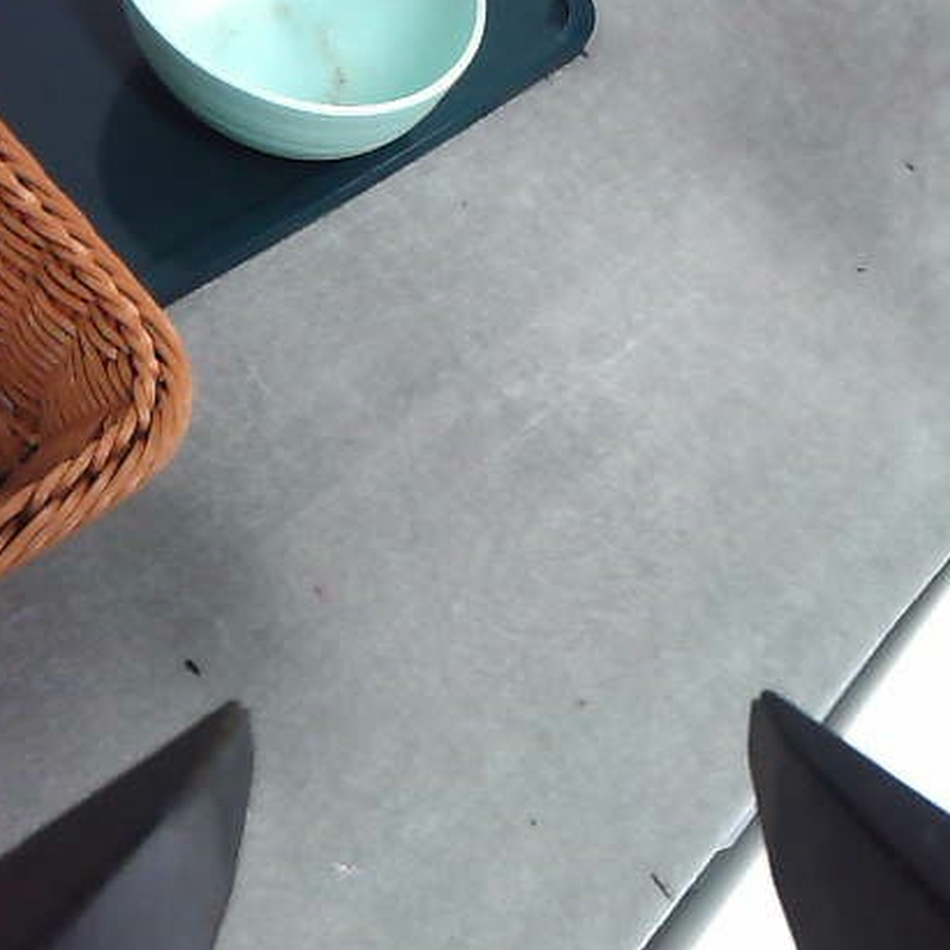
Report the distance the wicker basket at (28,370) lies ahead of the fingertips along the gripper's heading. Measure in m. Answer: 0.181 m or so.
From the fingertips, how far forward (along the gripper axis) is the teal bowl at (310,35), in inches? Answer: 12.6 in ahead.
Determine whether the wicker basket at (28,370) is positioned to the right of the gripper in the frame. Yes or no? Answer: No
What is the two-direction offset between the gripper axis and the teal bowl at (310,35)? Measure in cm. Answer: Go 7.4 cm left and 8.7 cm up.
